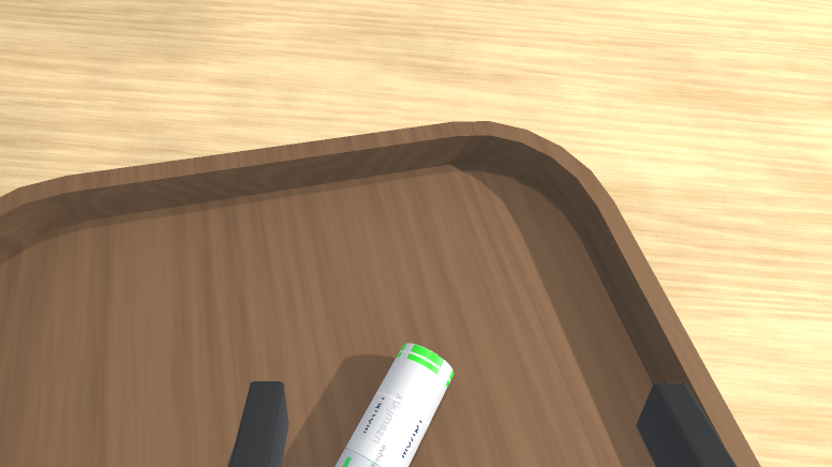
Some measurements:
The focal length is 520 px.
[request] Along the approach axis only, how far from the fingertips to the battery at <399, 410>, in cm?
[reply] 2.9cm
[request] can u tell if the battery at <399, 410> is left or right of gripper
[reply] left
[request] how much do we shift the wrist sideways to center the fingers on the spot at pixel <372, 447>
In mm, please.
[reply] 19mm left
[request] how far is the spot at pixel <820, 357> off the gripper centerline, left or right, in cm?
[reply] 14.4cm right
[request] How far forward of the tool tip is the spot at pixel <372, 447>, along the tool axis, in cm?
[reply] 2.0cm
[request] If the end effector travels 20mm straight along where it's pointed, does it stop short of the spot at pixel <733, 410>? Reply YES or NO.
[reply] YES
